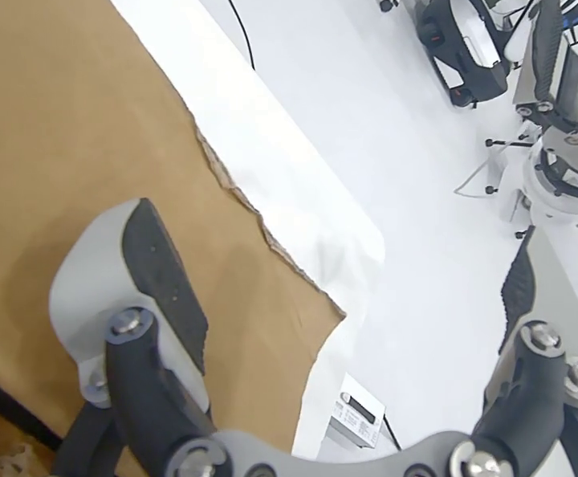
the spot at (x=336, y=338) range from camera - 0.41 m
nearest to cam (the spot at (x=227, y=99)|the spot at (x=453, y=243)) - the spot at (x=227, y=99)
the spot at (x=321, y=18) camera range - 1.55 m
distance from camera to the spot at (x=341, y=176) - 1.46 m
est. distance the spot at (x=321, y=18) to the spot at (x=341, y=176) - 0.70 m
direct distance the spot at (x=388, y=121)–the spot at (x=336, y=338) - 1.56 m
distance between the spot at (x=461, y=405) and the spot at (x=453, y=243) - 0.81 m
the spot at (x=461, y=405) distance from lens - 1.80 m
